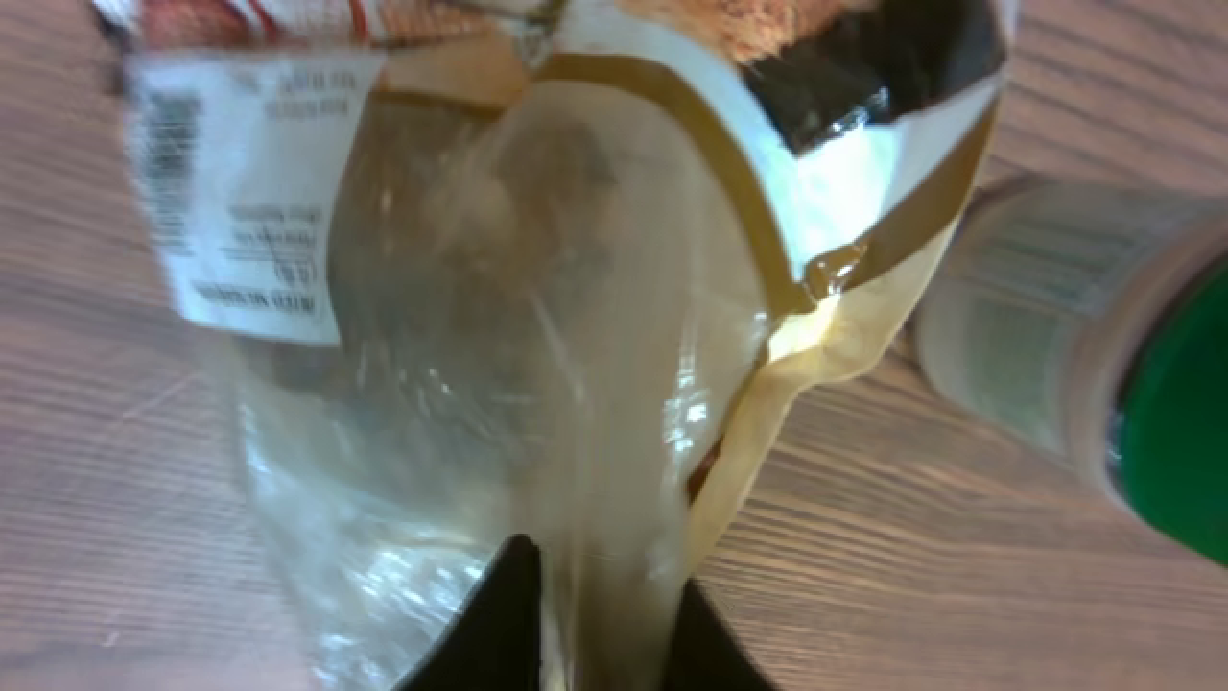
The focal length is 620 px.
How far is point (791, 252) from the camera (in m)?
0.158
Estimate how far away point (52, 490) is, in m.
0.138
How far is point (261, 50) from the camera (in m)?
0.120
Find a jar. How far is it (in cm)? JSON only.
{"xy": [1071, 315], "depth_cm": 12.8}
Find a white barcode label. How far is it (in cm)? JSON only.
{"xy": [244, 125], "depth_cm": 12.2}
